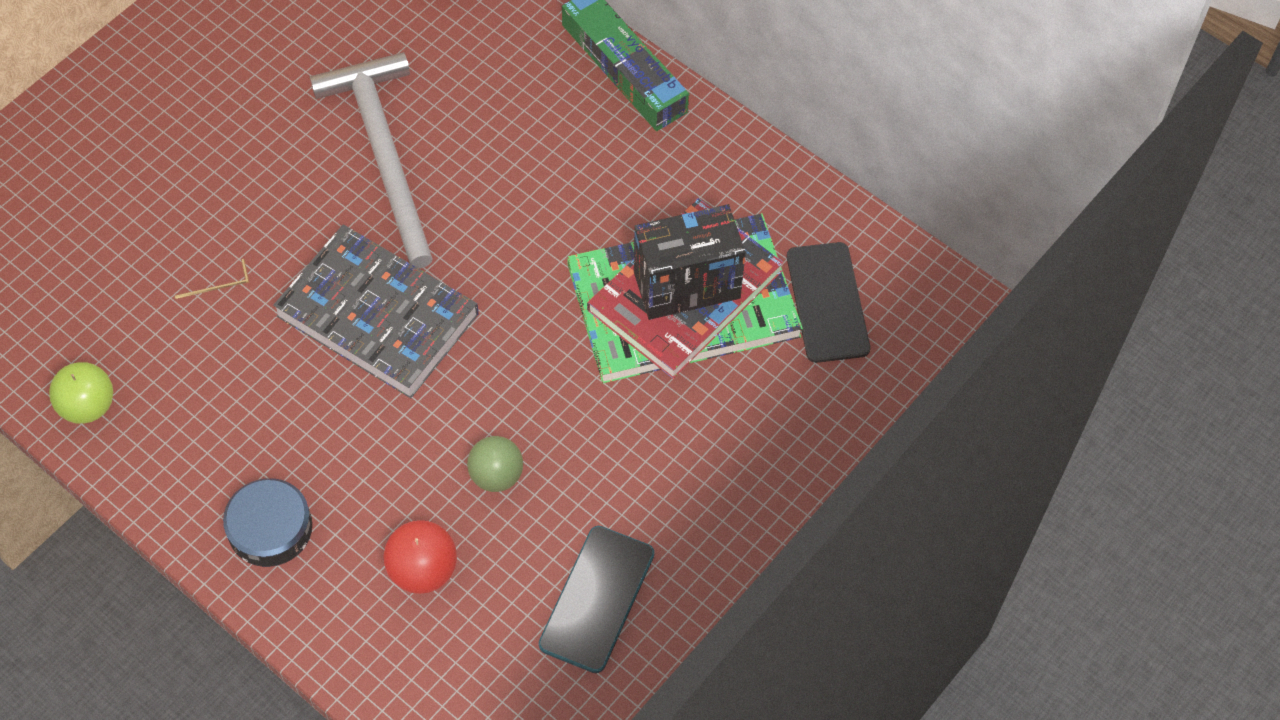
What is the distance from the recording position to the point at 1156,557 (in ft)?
9.64

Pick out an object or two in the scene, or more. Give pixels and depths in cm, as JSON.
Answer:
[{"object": "box", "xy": [688, 261], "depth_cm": 202.1}, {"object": "book", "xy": [376, 310], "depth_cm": 211.5}]

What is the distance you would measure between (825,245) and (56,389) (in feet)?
2.70

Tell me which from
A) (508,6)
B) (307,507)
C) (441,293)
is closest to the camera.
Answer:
(307,507)

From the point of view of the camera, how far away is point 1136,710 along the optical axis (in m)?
2.83

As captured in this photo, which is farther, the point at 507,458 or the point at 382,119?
the point at 382,119

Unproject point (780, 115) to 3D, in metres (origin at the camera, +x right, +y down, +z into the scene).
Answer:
(0.184, -0.320, 2.618)

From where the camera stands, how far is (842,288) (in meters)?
2.15

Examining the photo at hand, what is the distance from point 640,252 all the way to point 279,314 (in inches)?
15.71

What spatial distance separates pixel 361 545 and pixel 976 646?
1.13 meters

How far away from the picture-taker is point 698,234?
6.682ft

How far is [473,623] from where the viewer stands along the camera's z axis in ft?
6.48

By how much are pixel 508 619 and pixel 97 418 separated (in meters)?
0.48

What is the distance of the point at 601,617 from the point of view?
1971 mm

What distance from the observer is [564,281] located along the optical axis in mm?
2163

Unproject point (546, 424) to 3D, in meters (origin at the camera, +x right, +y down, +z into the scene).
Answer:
(-0.097, 0.067, 2.081)

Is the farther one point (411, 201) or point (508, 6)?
point (508, 6)

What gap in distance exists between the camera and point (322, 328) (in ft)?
6.90
